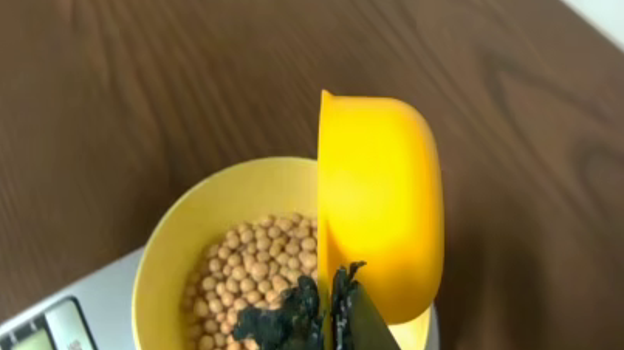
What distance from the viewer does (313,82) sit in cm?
35.7

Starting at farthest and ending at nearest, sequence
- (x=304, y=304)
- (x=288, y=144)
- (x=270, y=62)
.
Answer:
1. (x=270, y=62)
2. (x=288, y=144)
3. (x=304, y=304)

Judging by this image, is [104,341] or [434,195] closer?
[434,195]

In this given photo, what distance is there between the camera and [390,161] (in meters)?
0.127

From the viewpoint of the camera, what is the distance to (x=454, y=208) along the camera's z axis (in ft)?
1.044

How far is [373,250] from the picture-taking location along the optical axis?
12.2 centimetres

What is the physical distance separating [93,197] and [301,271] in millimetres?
150

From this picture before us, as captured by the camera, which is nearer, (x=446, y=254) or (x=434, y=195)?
(x=434, y=195)

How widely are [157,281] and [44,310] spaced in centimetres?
8.5

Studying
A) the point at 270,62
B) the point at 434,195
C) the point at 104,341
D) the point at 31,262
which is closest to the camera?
the point at 434,195

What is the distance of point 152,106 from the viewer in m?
0.341

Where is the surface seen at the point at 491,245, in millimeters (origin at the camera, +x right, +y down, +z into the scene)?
(109, 43, 308)

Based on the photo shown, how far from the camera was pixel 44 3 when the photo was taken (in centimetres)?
37.8

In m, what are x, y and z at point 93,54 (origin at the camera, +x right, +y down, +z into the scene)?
(-0.158, -0.087, 0.358)

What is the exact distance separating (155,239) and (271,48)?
0.202 meters

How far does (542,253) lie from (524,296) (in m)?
0.031

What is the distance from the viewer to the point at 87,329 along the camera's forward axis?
25.3cm

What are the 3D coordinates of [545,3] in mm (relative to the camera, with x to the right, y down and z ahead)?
(194, -142, 408)

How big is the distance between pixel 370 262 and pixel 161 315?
0.416 feet

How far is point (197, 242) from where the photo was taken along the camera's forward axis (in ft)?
0.788

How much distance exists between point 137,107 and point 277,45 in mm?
111

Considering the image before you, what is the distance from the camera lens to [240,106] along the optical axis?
0.345 meters
